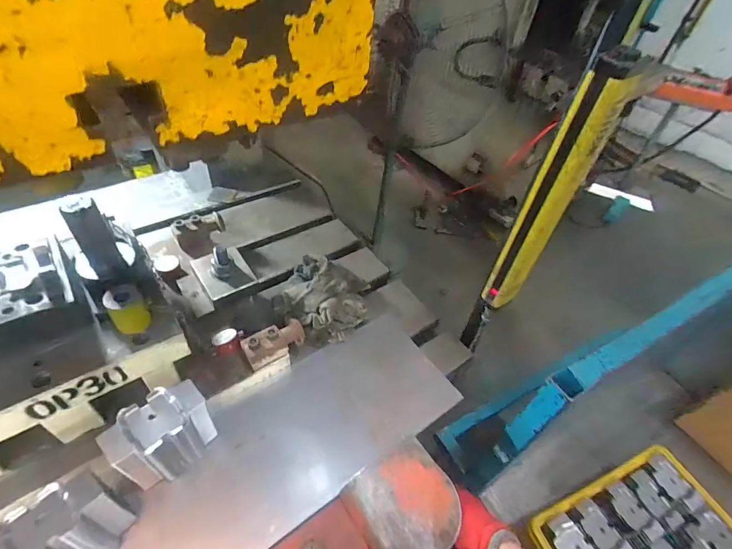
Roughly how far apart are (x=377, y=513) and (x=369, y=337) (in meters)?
0.261

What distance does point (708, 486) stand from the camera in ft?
2.841

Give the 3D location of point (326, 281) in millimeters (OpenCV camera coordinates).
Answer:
(-68, 12, 681)

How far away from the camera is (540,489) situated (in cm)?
77.9

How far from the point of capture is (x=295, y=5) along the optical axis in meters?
0.221

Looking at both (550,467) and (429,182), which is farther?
(429,182)

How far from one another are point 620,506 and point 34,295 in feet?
3.012

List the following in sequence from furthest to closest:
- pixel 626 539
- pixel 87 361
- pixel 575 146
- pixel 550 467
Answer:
pixel 550 467 > pixel 626 539 > pixel 87 361 > pixel 575 146

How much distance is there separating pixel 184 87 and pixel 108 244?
0.373 meters

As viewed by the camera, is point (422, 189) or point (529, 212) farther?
point (422, 189)

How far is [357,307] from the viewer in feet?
2.236

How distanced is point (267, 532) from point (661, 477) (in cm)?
68.2

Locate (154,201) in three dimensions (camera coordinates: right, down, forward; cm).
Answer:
(-59.9, -20.6, 111.2)

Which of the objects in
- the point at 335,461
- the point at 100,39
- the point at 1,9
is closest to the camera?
the point at 1,9

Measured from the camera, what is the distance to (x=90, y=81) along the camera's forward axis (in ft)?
0.615

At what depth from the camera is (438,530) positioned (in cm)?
46.5

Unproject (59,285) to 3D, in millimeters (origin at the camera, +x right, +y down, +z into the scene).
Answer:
(-370, 14, 474)

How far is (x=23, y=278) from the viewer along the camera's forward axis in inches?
18.20

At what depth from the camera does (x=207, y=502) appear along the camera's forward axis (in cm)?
51.0

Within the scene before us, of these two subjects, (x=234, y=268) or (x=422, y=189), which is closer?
(x=234, y=268)

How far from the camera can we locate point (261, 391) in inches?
23.52

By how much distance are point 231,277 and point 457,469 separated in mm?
603

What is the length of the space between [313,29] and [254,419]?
50.3 cm
